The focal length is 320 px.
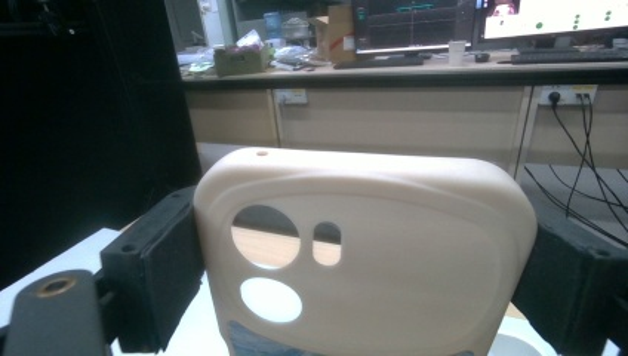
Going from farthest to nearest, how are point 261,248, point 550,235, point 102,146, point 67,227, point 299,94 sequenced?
1. point 299,94
2. point 102,146
3. point 67,227
4. point 261,248
5. point 550,235

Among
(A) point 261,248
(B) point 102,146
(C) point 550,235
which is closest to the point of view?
(C) point 550,235

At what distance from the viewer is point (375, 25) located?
5.802 feet

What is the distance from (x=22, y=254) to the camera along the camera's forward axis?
3.373 feet

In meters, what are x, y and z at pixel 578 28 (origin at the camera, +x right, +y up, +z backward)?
(1.267, 0.721, -1.527)

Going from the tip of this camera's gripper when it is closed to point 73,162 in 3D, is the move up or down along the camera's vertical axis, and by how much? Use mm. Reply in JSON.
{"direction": "up", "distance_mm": 76}

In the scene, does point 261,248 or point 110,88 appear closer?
point 261,248

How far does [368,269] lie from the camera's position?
0.080m

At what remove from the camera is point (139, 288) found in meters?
0.066

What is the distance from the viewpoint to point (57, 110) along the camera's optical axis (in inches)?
46.45

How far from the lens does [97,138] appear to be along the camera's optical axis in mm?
1349

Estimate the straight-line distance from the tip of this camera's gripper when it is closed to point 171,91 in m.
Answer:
1.436

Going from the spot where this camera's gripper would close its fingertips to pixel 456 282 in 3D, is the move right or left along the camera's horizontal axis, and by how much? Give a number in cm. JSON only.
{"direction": "right", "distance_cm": 2.6}

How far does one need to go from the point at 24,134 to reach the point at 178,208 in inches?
53.35

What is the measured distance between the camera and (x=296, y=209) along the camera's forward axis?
0.255ft

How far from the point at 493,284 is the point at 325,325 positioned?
1.73 inches

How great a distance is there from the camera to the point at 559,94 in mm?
1267

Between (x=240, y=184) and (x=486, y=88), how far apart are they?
1.560m

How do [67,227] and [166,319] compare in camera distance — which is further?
[67,227]

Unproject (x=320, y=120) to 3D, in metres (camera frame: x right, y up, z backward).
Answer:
(0.040, 0.317, -1.734)

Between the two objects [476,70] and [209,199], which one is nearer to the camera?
[209,199]

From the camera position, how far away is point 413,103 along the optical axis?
1519 millimetres

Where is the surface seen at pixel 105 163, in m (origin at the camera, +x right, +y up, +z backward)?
(-0.908, 0.069, -1.399)

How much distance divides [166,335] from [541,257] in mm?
89

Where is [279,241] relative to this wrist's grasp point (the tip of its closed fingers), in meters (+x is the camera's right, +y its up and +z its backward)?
(-0.067, -0.096, -0.436)

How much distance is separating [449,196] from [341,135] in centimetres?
168.4

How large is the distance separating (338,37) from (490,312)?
1924mm
